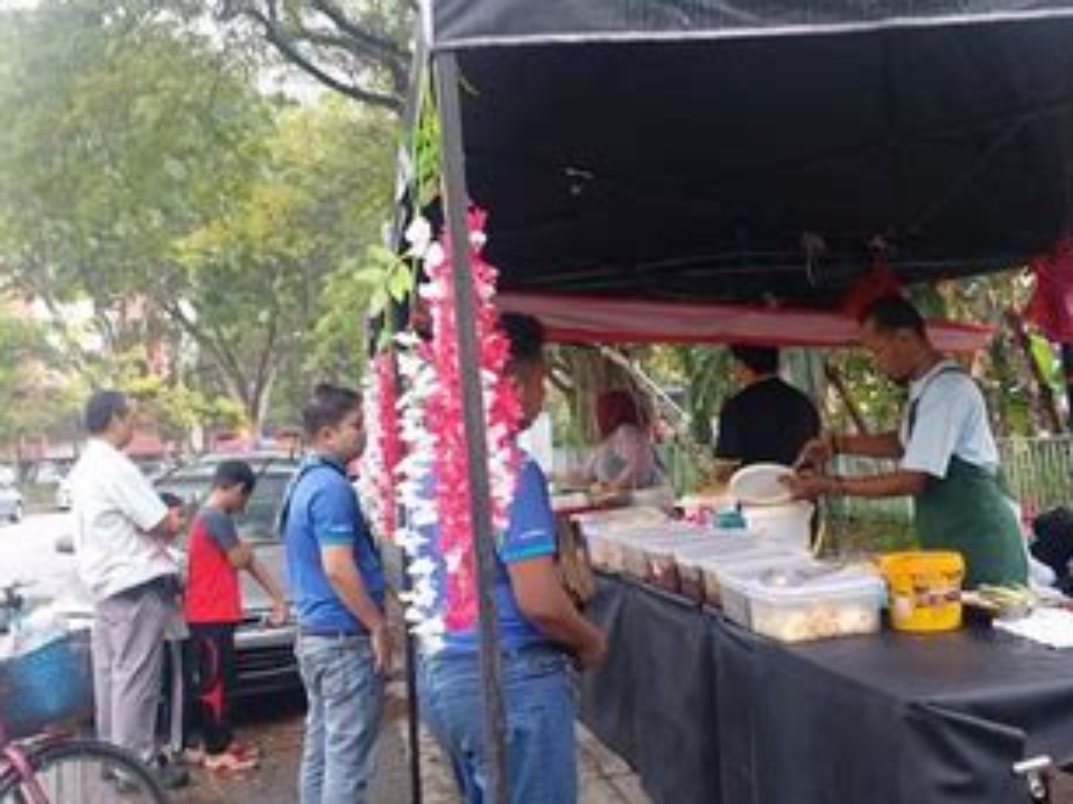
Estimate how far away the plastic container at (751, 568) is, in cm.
367.4
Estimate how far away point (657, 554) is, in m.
4.465
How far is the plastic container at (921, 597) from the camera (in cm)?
313.3
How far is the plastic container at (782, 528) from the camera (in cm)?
433.8
